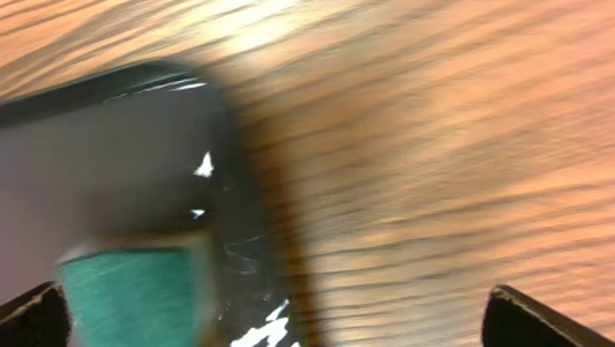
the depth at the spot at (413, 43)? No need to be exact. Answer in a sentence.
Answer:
The spot at (413, 43) sits about 174 millimeters away.
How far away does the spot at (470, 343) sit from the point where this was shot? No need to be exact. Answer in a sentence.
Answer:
I'd say 210 millimeters.
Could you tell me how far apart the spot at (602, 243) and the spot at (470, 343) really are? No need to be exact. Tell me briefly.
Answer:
71 millimeters
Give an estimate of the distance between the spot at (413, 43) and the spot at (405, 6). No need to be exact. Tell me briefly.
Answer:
Around 15 millimeters, point to point.
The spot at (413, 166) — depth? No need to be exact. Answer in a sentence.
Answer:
It's 187 millimeters away.
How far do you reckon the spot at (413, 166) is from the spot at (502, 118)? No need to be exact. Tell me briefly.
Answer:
Estimated: 40 millimeters.
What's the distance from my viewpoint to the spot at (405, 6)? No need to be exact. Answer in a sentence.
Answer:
I'd say 170 millimeters.
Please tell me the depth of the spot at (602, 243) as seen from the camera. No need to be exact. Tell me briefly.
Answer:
Roughly 197 millimeters.
